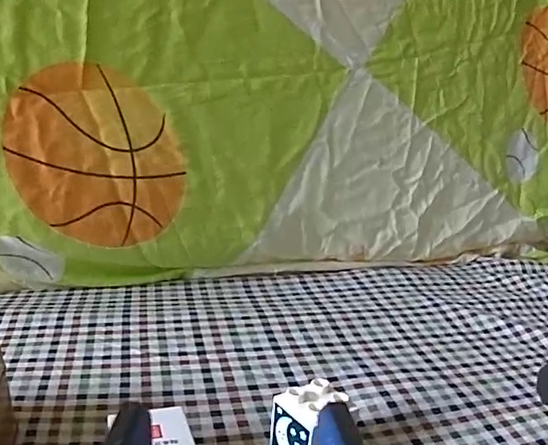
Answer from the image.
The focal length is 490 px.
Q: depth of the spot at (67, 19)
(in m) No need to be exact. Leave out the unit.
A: 0.34
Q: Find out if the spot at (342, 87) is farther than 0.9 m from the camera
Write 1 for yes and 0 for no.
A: 0
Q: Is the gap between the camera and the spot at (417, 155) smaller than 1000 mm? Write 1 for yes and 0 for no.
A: 1
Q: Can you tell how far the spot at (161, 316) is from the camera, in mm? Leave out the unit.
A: 386
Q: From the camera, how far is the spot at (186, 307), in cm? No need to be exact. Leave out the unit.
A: 40
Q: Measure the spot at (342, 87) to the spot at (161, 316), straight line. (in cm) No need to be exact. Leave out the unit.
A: 26
